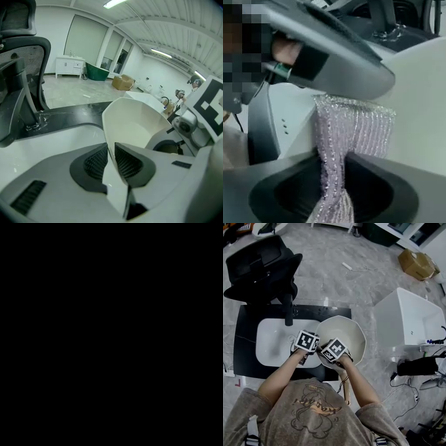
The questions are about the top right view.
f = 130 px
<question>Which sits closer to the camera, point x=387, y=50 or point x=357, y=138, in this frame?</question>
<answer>point x=357, y=138</answer>
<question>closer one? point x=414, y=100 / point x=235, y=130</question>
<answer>point x=414, y=100</answer>
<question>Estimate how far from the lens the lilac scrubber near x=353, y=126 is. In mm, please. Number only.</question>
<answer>107</answer>
